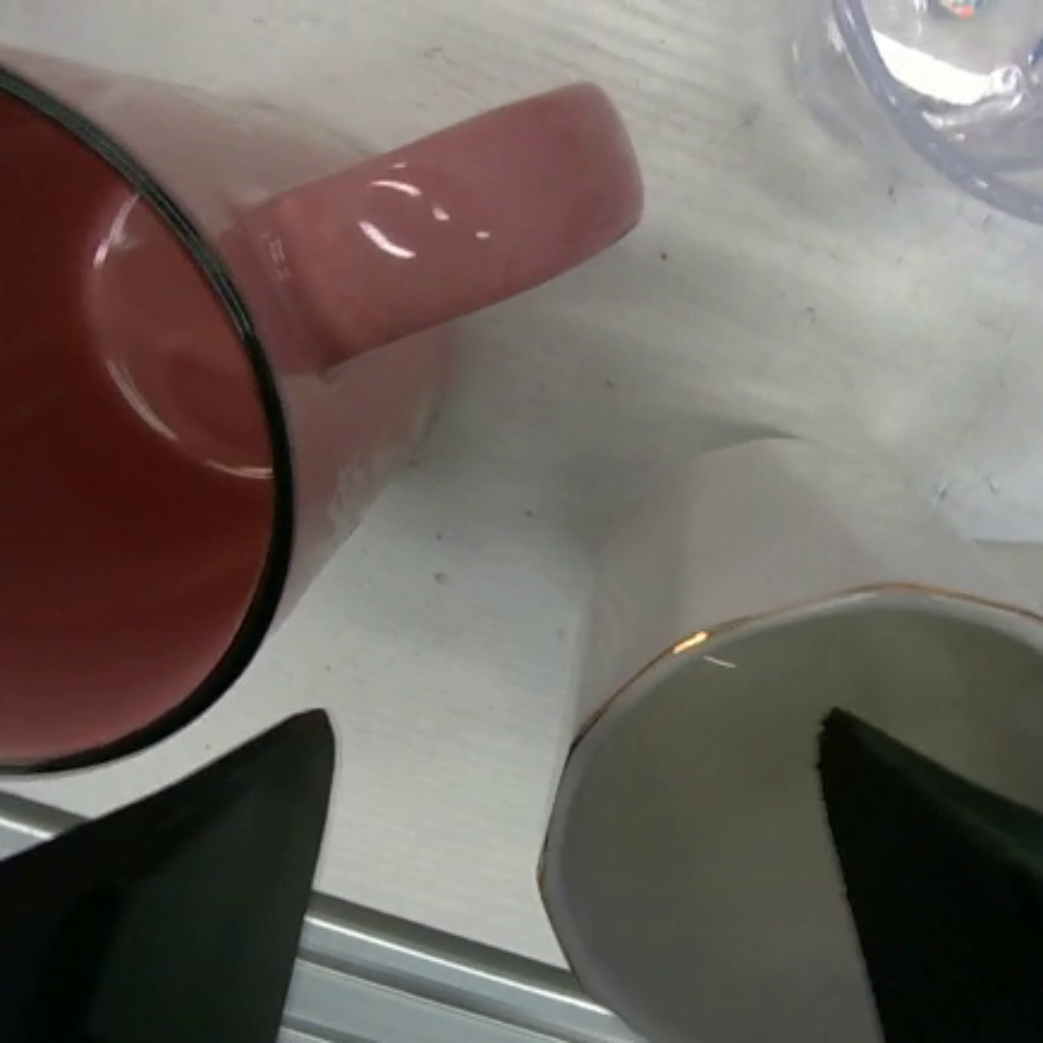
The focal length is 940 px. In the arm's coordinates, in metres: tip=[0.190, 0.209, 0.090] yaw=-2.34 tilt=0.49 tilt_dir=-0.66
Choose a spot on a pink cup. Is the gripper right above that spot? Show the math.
Pink cup: pixel (120, 348)
Where the gripper would land: (593, 531)
Error right in the image ≈ -0.105 m
Error up in the image ≈ 0.045 m
Image right, in the arm's axes = (cos(yaw), sin(yaw)) = (cos(-2.34), sin(-2.34)) = (-0.696, -0.718)
Image up, in the arm's axes = (-sin(yaw), cos(yaw)) = (0.718, -0.696)
Move = error right × image right + error up × image up = -0.105 × (-0.696, -0.718) + 0.045 × (0.718, -0.696) = (0.105, 0.044) m
Goal = tip + move = (0.190, 0.209) + (0.105, 0.044) = (0.295, 0.253) m
Distance to move = √(0.105² + 0.044²) = 0.114 m
Lined up (within 0.02 m)? 0.114 ≥ 0.02, so no
